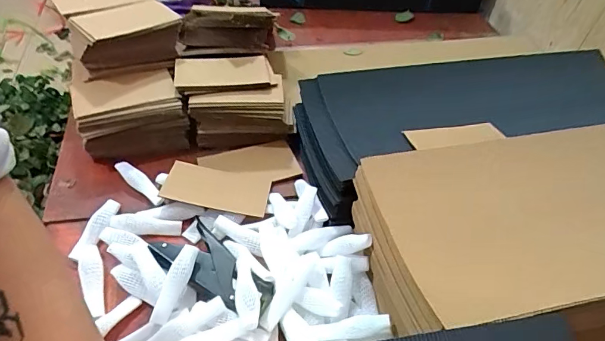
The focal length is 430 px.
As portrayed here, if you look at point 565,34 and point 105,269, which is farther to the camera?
point 565,34

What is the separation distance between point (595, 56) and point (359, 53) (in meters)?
0.436

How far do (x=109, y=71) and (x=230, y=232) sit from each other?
32.1cm

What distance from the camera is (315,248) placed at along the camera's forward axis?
53.9 centimetres

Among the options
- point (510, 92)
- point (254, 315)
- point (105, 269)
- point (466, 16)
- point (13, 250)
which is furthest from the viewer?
point (466, 16)

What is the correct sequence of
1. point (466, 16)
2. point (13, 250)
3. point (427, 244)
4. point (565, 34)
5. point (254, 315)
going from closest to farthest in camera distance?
1. point (13, 250)
2. point (254, 315)
3. point (427, 244)
4. point (565, 34)
5. point (466, 16)

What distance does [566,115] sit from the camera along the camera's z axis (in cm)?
73.5

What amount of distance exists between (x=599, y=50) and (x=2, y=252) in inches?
38.58

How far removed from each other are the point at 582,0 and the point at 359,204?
2.330ft

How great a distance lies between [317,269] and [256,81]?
31.2 cm

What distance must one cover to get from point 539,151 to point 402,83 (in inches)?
9.30

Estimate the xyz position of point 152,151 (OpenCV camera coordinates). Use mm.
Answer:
(-234, -30, 675)

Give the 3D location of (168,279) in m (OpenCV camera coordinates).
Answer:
(-0.153, 0.125, 0.494)

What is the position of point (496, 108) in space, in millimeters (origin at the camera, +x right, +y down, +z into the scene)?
(330, -106, 737)

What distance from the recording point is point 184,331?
1.499ft

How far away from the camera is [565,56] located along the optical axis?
79.8 cm

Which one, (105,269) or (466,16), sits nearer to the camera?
(105,269)

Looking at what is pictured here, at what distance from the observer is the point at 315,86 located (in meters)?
0.669

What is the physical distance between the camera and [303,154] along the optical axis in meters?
0.663

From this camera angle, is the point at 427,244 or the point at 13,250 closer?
the point at 13,250

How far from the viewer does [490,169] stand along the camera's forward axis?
536 mm

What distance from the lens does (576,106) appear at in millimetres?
738

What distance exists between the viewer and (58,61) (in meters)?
2.478
